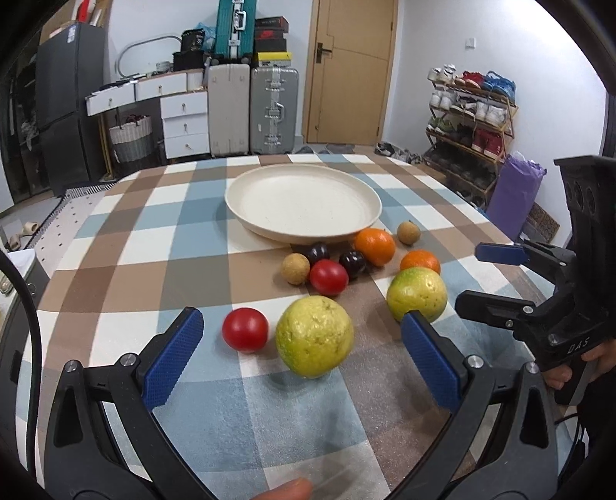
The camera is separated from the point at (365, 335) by 19.1 cm.
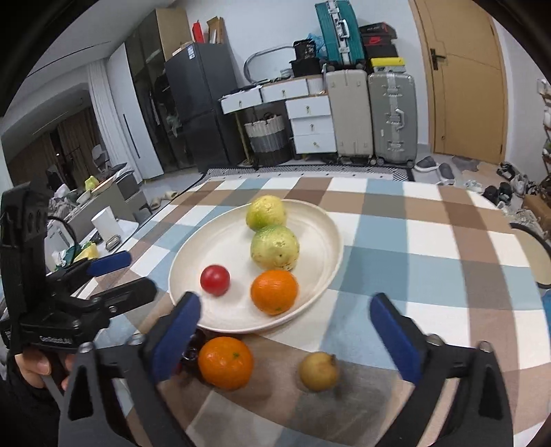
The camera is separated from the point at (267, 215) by 26.3 cm.
